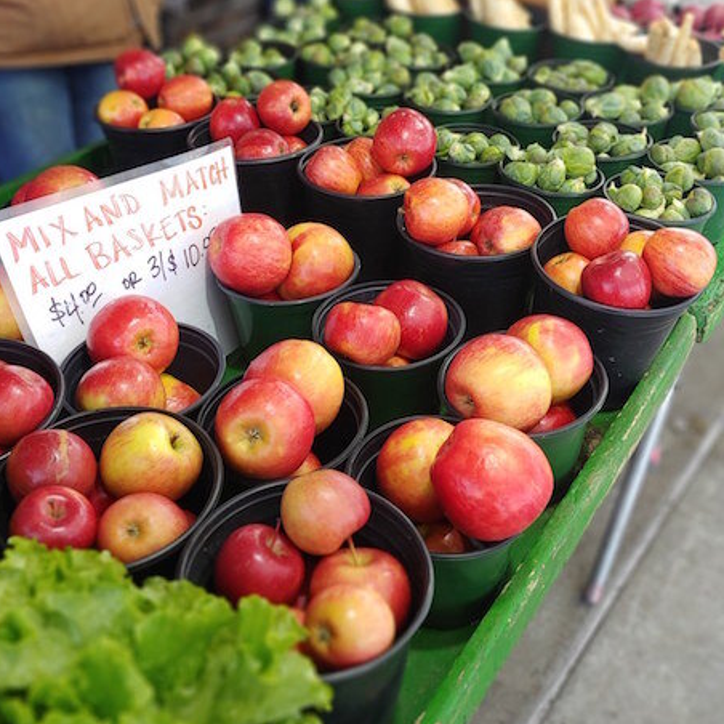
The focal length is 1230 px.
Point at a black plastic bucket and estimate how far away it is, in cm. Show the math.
Pixel: (357, 681)
Edges: (261, 489), (390, 723)
Span in pixels = sqrt((390 - 261)^2 + (723 - 489)^2) = 267 px
Actual span ≈ 17.8 cm
Distance from the camera = focal length * actual span / span in pixels = 1230 * 17.8 / 267 = 82.0 cm
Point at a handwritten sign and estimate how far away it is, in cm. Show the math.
Pixel: (117, 247)
Edges: (5, 285), (239, 205)
Span in pixels = sqrt((239 - 5)^2 + (285 - 205)^2) = 247 px
Actual span ≈ 21.6 cm
Distance from the camera = focal length * actual span / span in pixels = 1230 * 21.6 / 247 = 107.6 cm
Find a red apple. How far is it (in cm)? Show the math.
Pixel: (490, 479)
Edges: (452, 433), (529, 524)
Span in pixels = sqrt((529 - 452)^2 + (524 - 433)^2) = 119 px
Actual span ≈ 8.5 cm
Distance from the camera = focal length * actual span / span in pixels = 1230 * 8.5 / 119 = 87.9 cm
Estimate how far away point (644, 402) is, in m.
1.091
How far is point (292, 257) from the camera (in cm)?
110.3
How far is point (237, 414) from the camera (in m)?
0.923
